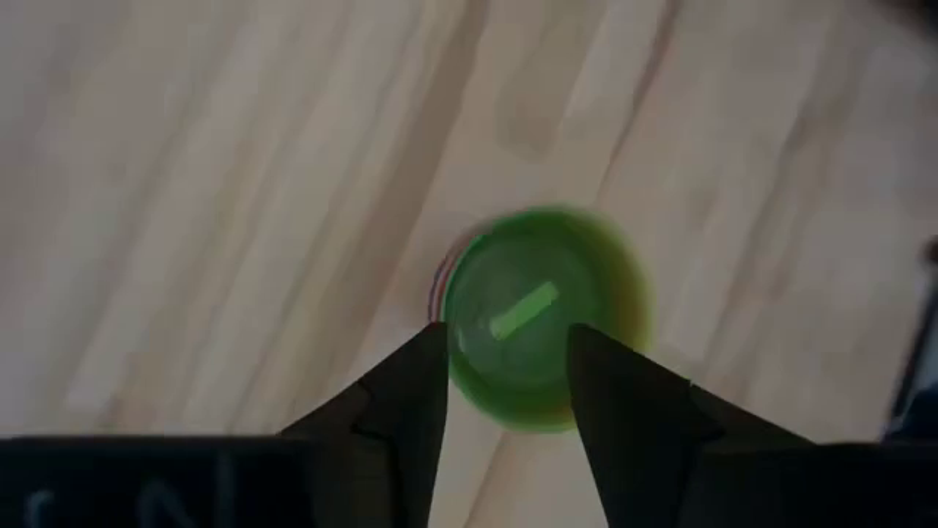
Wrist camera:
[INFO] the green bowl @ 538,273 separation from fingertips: 175 millimetres.
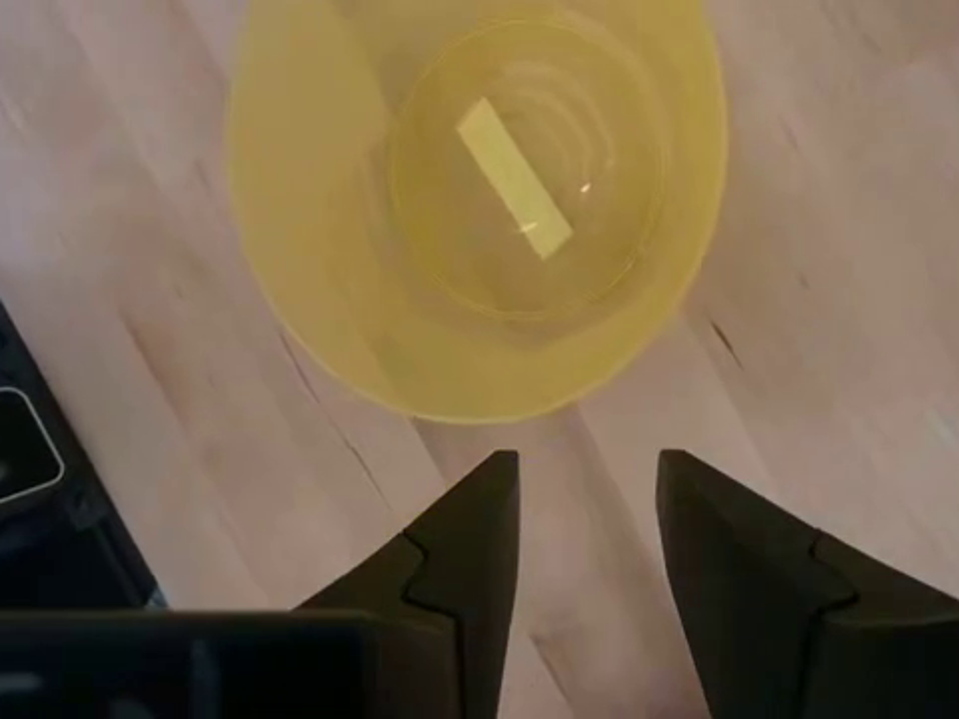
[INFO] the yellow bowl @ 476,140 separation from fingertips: 109 millimetres.
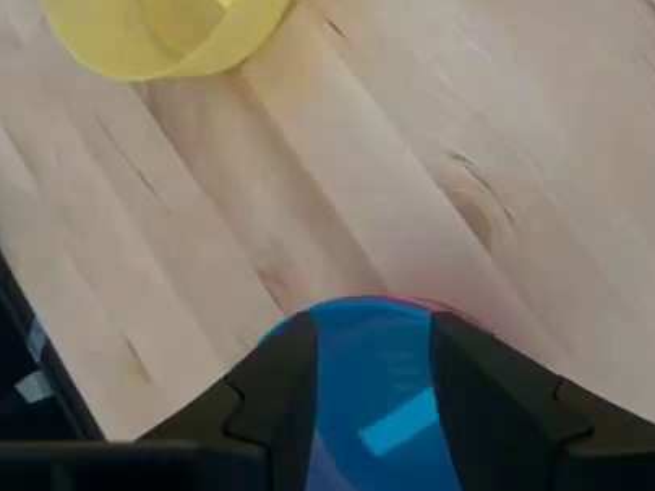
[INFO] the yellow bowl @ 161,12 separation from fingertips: 213 millimetres.
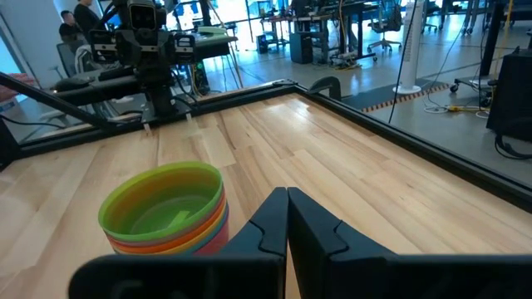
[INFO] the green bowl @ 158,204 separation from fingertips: 246 millimetres.
